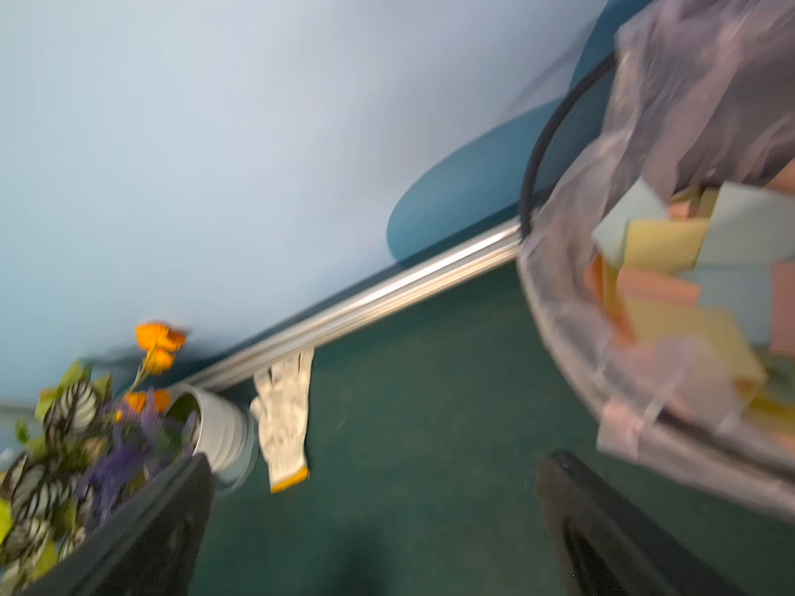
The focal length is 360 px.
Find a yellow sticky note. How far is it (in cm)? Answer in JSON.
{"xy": [661, 244], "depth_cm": 26.3}
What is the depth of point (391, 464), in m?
0.476
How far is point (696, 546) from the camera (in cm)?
30.4
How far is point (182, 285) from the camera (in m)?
0.465
